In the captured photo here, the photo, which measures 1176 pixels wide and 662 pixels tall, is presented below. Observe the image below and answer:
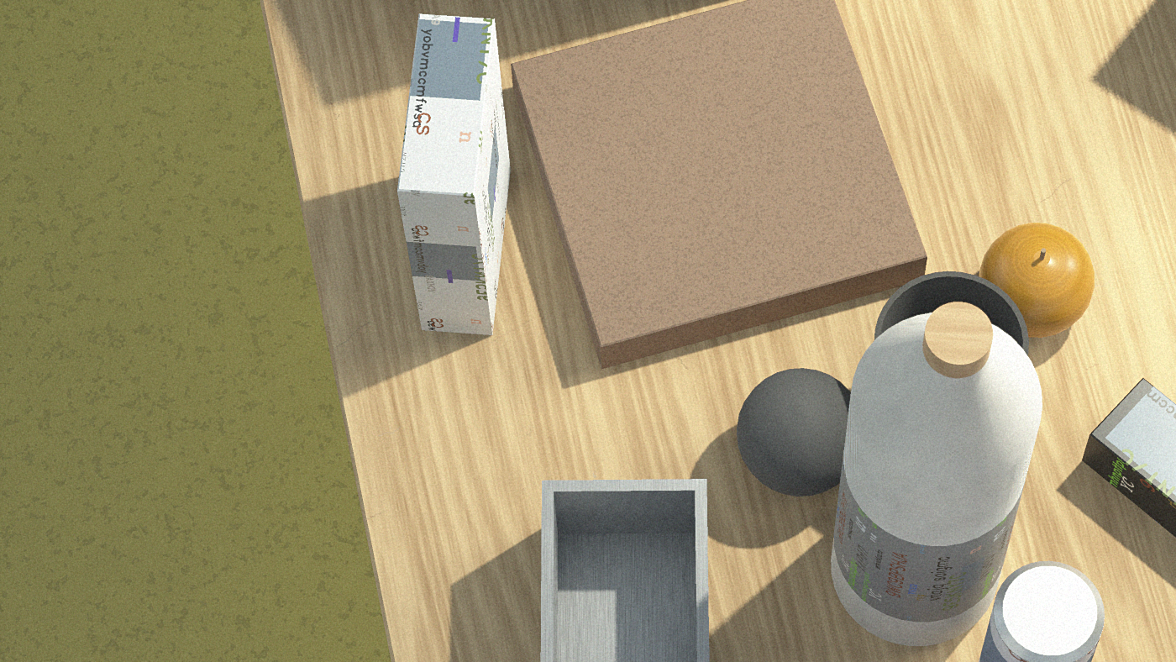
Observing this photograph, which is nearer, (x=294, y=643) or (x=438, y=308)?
(x=438, y=308)

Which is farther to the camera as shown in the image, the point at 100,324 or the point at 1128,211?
the point at 100,324

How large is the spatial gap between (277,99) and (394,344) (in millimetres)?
1035

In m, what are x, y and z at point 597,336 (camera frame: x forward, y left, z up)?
(1.828, -0.005, -0.003)

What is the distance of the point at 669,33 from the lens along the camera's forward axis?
1.897m

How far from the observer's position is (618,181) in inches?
73.33

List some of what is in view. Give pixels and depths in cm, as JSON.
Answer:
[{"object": "bottle", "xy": [932, 474], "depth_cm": 157.1}]

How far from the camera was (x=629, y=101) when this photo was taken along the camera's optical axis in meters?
1.881

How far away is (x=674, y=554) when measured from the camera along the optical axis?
1.809 metres

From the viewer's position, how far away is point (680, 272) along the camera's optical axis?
184.1cm

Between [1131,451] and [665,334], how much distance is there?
0.252 metres

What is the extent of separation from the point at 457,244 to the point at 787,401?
0.188 meters

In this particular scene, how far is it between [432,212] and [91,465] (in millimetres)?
1081

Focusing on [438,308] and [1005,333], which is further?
[438,308]

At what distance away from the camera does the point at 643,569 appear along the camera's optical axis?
180.6 cm

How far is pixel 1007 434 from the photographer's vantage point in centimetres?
156.7

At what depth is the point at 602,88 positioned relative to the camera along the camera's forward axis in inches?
74.20

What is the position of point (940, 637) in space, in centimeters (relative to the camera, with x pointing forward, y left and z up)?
(178.0, -18.1, -15.7)
